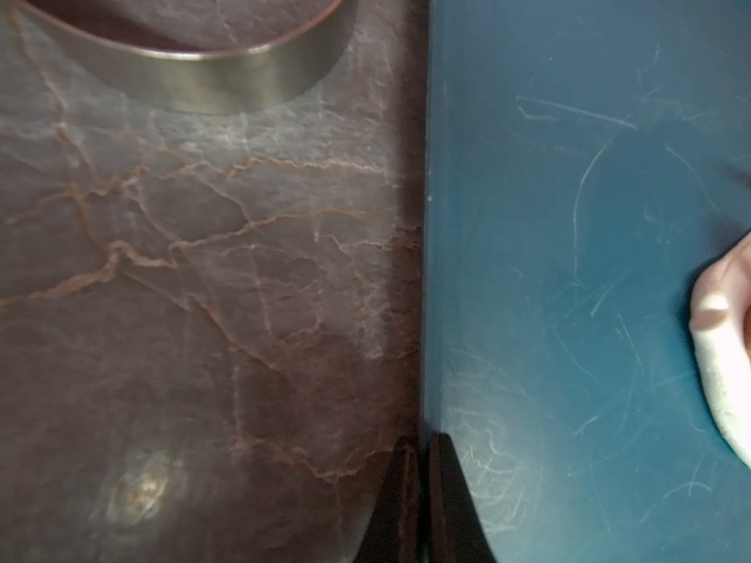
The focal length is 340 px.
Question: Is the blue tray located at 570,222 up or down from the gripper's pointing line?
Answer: up

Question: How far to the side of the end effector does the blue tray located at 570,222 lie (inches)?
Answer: right 1.9 inches

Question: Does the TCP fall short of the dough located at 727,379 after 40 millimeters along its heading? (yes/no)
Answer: no

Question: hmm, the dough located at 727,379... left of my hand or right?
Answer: right

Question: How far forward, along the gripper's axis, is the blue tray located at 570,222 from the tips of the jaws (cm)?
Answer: 4.4 centimeters

